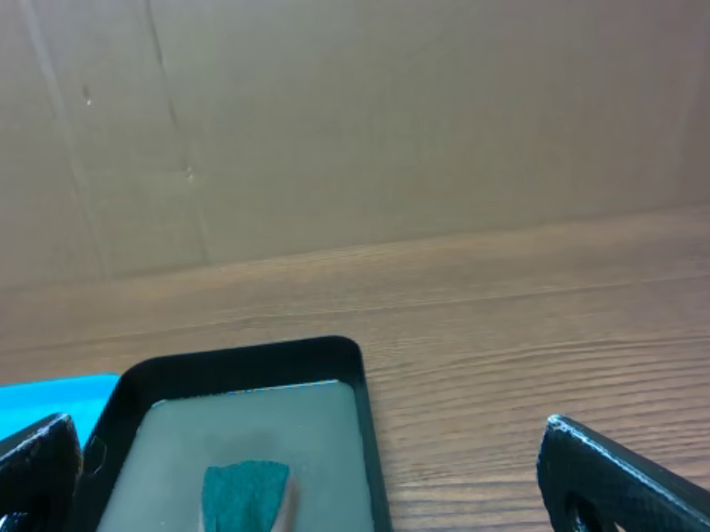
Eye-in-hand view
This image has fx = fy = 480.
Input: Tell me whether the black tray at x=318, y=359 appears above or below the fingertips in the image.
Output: above
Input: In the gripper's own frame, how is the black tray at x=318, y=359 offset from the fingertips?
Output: right by 0.8 centimetres / down by 15.5 centimetres / forward by 24.2 centimetres
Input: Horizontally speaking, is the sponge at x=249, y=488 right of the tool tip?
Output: no
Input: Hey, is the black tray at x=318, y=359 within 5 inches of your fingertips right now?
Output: no
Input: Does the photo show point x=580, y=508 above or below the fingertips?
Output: below
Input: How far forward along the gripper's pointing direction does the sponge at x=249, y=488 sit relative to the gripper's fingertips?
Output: 12.0 centimetres
